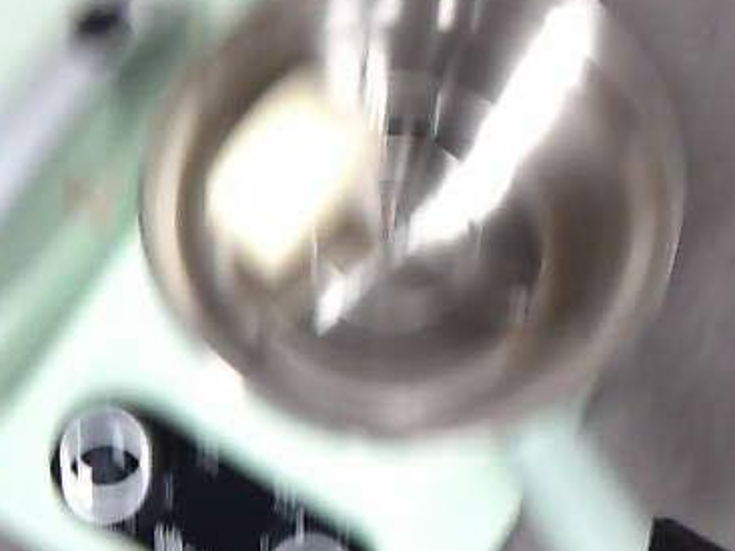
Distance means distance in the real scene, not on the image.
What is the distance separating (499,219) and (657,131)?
57 millimetres

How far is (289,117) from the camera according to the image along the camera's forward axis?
0.280 meters

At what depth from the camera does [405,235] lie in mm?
297

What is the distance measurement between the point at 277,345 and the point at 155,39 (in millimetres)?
113

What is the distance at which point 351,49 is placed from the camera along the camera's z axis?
291 mm

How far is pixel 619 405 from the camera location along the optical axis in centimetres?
39.6

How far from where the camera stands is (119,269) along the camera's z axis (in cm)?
33.9

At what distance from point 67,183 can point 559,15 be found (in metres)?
0.168

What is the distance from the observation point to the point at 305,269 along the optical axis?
29.4cm

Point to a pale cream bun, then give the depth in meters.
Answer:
(289,181), 0.279 meters

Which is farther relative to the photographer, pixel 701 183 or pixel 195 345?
pixel 701 183

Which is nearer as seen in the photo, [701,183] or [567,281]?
[567,281]

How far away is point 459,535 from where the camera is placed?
32.9cm

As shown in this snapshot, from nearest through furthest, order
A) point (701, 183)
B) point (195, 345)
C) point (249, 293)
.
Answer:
point (195, 345) → point (249, 293) → point (701, 183)

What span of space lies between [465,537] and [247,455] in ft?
0.282

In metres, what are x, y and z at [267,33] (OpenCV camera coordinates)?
(-0.030, -0.072, 0.274)

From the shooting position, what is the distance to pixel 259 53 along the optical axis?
275 millimetres

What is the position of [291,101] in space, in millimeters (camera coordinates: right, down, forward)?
(-24, -54, 282)
